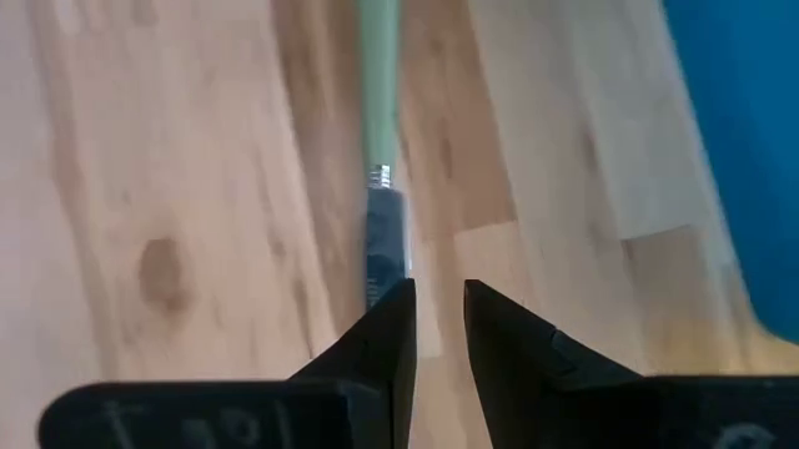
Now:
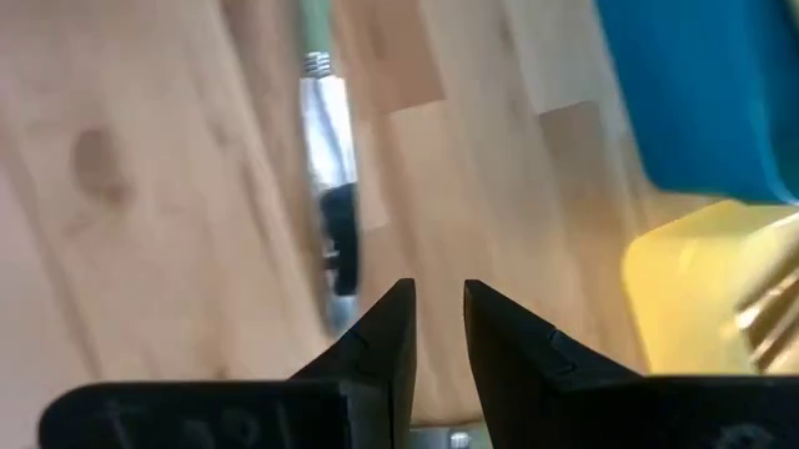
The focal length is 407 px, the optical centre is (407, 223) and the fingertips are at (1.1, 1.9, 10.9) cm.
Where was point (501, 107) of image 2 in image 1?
[580, 231]
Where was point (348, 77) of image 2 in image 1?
[414, 199]
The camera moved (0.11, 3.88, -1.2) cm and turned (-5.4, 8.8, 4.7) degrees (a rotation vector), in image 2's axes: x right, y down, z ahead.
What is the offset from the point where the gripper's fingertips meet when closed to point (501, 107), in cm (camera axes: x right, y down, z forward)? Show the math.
Match in image 1: (580, 231)
Lens distortion: small
With the camera's turn undone = (580, 231) rotated by (5.4, -8.8, -4.7) degrees = (509, 182)
Disparity in y = 182 - 107 = 75 px
Pixels from centre = 182 - 223 = -41 px
Depth = (focal length · move down - pixels from centre · move ahead) / disparity = (407 · 3.88 - (-41) · (-1.2)) / 75 = (1579.16 - 49.2) / 75 = 1529.96 / 75 = 20.4 cm
Right of the camera = (x - centre x) · depth / focal length = (501 - 407) · 20.4 / 407 = 4.7 cm
Down from the camera = (y - centre y) · depth / focal length = (107 - 223) · 20.4 / 407 = -5.8 cm
Offset = (right, down, depth) - fingertips = (4.7, -5.8, 20.4) - (1.1, 1.9, 10.9) = (3.6, -7.7, 9.5) cm
Between the fingers? no
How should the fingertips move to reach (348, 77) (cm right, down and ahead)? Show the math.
Match in image 1: (414, 199)
Lens distortion: small
With the camera's turn undone = (414, 199) rotated by (5.4, -8.8, -4.7) degrees = (347, 162)
Disparity in y = 162 - 77 = 85 px
Pixels from centre = 162 - 223 = -61 px
Depth = (focal length · move down - pixels from centre · move ahead) / disparity = (407 · 3.88 - (-61) · (-1.2)) / 85 = (1579.16 - 73.2) / 85 = 1505.96 / 85 = 17.7 cm
Right of the camera = (x - centre x) · depth / focal length = (348 - 407) · 17.7 / 407 = -2.6 cm
Down from the camera = (y - centre y) · depth / focal length = (77 - 223) · 17.7 / 407 = -6.3 cm
Offset = (right, down, depth) - fingertips = (-2.6, -6.3, 17.7) - (1.1, 1.9, 10.9) = (-3.7, -8.2, 6.8) cm
Between the fingers? no
